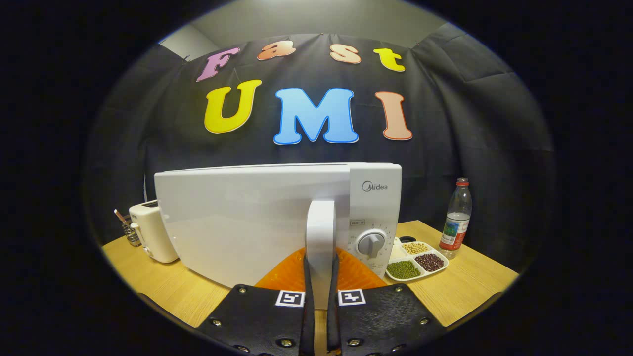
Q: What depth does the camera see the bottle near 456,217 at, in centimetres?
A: 24.6 centimetres
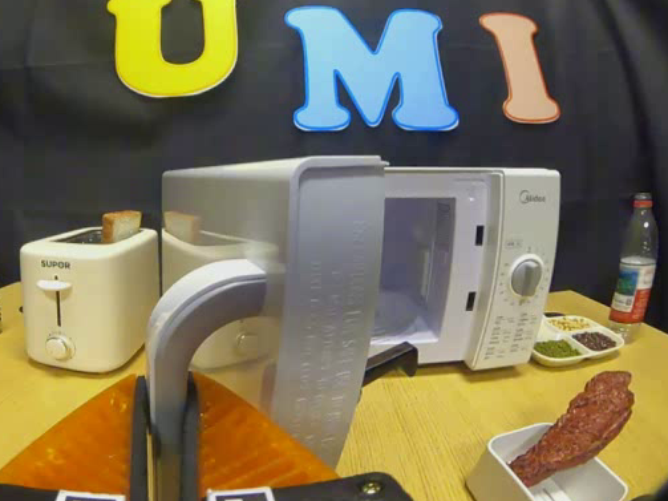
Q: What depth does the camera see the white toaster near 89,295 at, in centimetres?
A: 39.9 centimetres
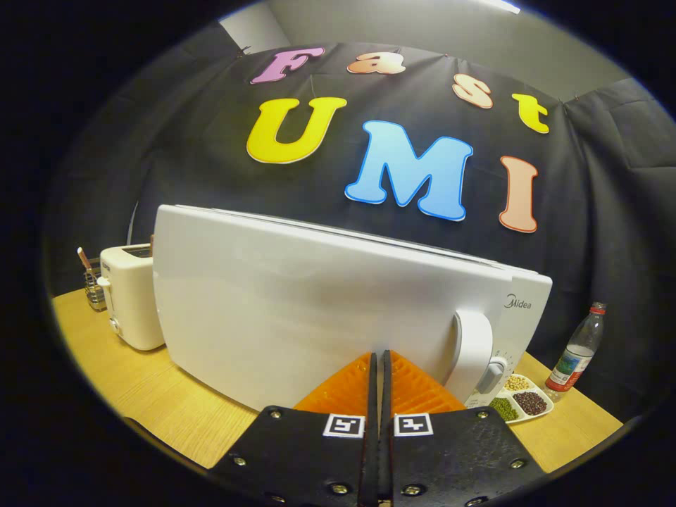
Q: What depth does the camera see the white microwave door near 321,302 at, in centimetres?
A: 15.0 centimetres
